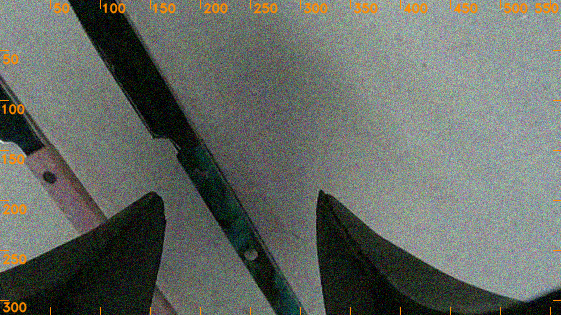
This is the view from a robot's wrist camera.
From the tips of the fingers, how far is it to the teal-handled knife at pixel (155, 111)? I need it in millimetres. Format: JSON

{"value_mm": 66}

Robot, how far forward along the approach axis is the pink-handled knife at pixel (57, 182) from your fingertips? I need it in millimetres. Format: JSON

{"value_mm": 37}

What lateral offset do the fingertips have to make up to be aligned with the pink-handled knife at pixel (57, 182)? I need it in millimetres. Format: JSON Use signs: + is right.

{"right_mm": -83}

